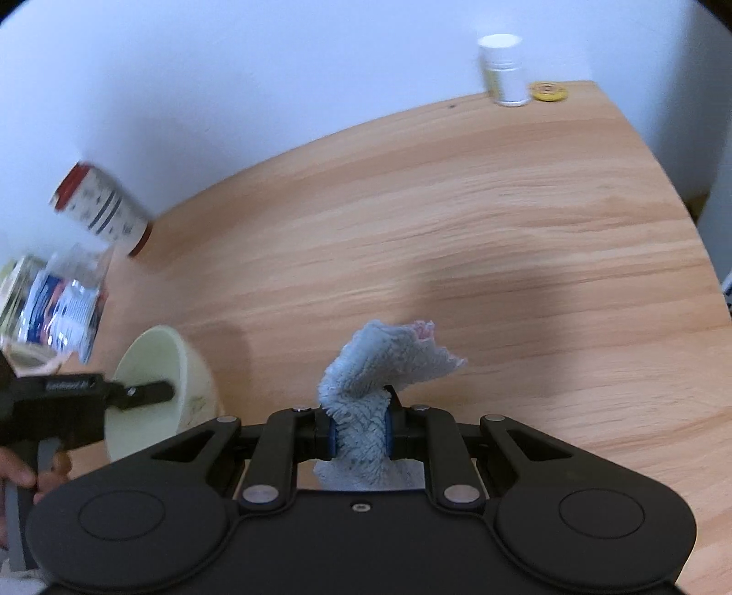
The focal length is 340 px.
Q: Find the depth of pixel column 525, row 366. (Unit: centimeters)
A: 16.1 centimeters
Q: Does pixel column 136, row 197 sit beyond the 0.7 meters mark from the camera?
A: no
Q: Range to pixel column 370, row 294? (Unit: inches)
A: 8.7 inches
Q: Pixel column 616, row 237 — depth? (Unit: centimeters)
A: 16.3 centimeters
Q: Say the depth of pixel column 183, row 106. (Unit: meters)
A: 0.297 meters
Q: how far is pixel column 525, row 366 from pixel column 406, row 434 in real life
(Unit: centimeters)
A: 9.7 centimeters
